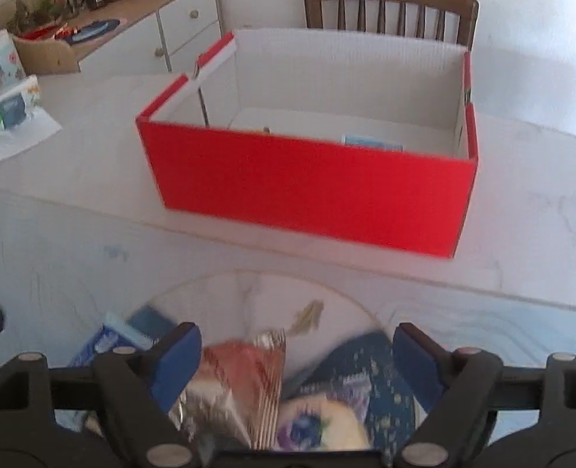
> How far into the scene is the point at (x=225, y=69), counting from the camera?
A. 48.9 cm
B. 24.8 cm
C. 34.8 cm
A. 48.9 cm
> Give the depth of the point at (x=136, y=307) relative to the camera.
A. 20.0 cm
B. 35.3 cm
B. 35.3 cm
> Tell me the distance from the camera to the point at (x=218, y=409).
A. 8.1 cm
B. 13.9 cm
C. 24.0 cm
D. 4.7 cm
C. 24.0 cm
